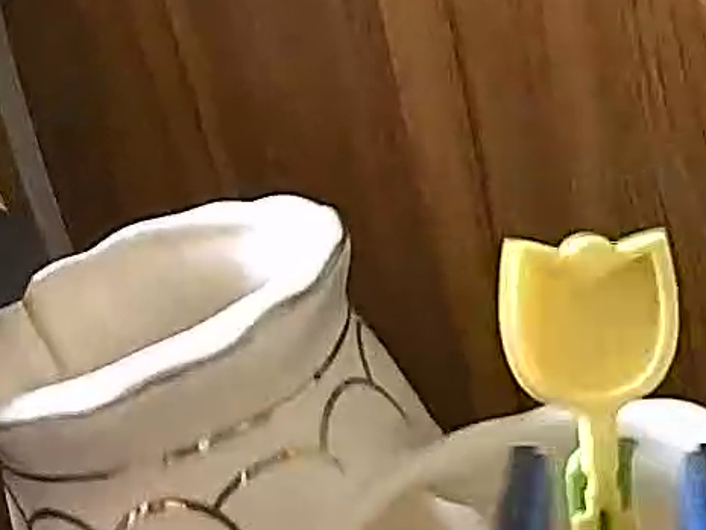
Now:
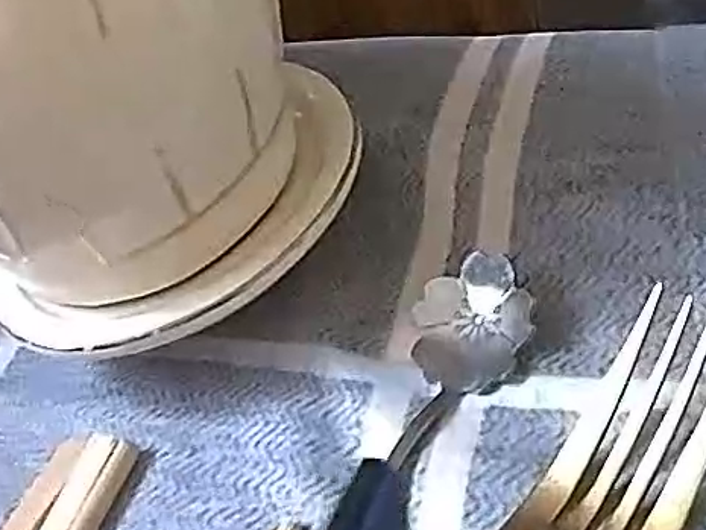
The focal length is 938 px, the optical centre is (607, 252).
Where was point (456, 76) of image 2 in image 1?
out of view
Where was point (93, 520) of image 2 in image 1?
out of view
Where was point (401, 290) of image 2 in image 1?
out of view
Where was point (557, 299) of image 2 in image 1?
out of view
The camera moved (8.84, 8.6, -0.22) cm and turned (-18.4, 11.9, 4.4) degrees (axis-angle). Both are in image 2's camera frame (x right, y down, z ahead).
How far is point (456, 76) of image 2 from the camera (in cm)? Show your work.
Same point in image 1: out of view, so can't triangulate
Estimated depth ≈ 24.8 cm
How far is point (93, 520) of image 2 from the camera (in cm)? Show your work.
Same point in image 1: out of view, so can't triangulate
Estimated depth ≈ 16.2 cm
